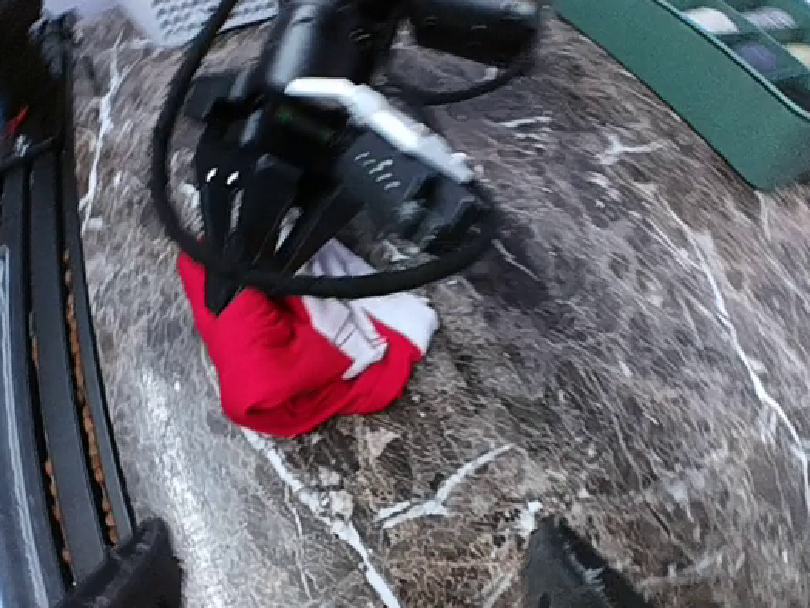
**Question:** tool tip to the green divider tray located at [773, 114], distance please
(a) 92mm
(b) 728mm
(c) 183mm
(d) 365mm
**Answer:** d

